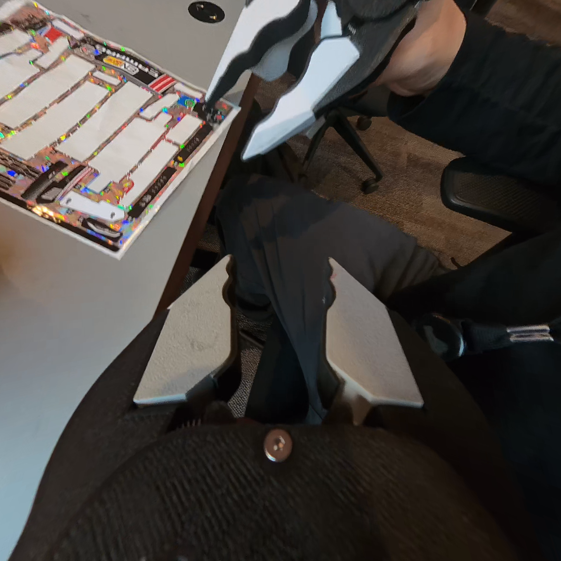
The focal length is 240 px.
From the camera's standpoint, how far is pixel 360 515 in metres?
0.04

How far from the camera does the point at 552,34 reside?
1.93 meters

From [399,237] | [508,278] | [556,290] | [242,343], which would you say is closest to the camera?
[556,290]

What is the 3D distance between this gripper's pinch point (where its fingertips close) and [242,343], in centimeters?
63.9

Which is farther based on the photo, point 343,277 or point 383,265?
point 383,265

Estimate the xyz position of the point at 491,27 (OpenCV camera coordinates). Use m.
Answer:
(0.158, -0.189, 0.176)

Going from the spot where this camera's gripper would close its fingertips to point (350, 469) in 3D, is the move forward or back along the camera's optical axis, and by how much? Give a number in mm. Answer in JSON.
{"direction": "back", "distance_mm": 106}

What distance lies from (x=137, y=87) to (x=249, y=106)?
92 mm

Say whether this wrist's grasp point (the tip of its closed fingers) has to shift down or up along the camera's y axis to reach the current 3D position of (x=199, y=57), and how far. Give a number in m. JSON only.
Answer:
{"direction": "up", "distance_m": 0.188}

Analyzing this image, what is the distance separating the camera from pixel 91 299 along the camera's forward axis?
0.454 feet

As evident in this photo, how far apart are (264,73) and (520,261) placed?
254 millimetres

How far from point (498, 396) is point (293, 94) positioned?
241 millimetres

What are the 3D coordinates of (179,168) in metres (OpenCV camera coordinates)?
(-0.075, -0.084, 0.176)

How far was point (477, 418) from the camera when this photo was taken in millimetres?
58

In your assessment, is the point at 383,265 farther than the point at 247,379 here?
No

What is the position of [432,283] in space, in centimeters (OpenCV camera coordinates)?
(14.8, 0.3, 22.9)

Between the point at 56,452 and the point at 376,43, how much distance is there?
229 mm

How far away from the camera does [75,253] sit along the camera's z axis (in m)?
0.14

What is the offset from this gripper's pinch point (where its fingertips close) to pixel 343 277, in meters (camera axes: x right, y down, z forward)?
(0.030, 0.014, -0.041)

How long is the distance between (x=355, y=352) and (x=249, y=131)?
0.30m

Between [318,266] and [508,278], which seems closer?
[508,278]

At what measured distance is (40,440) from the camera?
0.12 metres

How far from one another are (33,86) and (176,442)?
0.893 feet

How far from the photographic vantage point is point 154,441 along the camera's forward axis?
5.4 cm

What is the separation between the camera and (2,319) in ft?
0.42

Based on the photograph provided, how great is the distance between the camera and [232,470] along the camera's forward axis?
0.05 meters

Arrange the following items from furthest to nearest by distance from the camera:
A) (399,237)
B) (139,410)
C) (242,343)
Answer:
(242,343) → (399,237) → (139,410)
